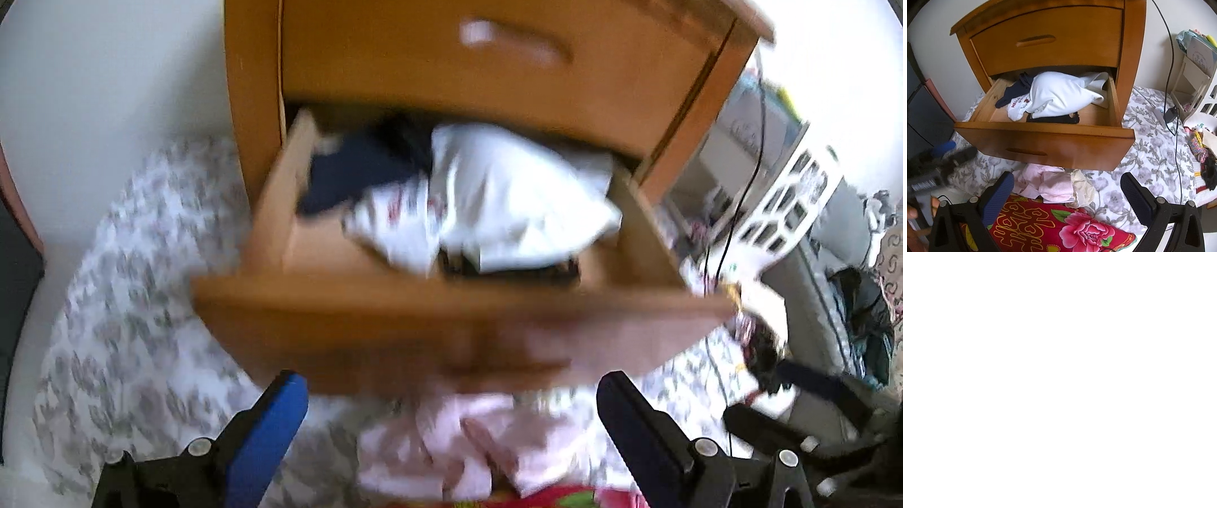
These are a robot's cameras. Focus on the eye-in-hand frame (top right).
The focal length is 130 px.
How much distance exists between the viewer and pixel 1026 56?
0.279 metres

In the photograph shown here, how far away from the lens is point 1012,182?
0.337 feet

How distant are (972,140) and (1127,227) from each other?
0.502 metres

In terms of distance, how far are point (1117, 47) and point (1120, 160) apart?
0.773ft

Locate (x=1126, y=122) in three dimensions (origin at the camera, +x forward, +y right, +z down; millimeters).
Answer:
(479, 264, -18)

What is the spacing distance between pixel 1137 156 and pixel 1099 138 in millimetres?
323

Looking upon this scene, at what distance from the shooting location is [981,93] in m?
0.802

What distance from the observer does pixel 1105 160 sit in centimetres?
22.0

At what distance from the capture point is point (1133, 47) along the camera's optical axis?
20.3 centimetres

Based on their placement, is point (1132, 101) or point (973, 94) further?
point (973, 94)

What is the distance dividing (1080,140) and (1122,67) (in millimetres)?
205

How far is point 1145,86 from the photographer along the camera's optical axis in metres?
0.613

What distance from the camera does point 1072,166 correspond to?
27.2 centimetres

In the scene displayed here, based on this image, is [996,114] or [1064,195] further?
[996,114]

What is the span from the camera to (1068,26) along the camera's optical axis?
0.205 meters

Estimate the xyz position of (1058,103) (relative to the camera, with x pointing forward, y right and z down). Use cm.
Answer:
(28.2, -0.9, -5.0)

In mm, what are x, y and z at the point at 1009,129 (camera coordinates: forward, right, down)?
(192, -83, 4)

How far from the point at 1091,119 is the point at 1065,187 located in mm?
173

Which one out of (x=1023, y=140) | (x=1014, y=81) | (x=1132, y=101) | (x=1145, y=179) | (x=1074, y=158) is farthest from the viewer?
(x=1132, y=101)

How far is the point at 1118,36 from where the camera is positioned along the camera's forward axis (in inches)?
7.81

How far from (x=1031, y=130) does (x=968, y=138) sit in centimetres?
20.3

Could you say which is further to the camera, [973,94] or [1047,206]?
[973,94]

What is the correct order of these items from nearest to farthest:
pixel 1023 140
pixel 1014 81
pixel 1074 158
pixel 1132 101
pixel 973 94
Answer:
1. pixel 1023 140
2. pixel 1074 158
3. pixel 1014 81
4. pixel 1132 101
5. pixel 973 94
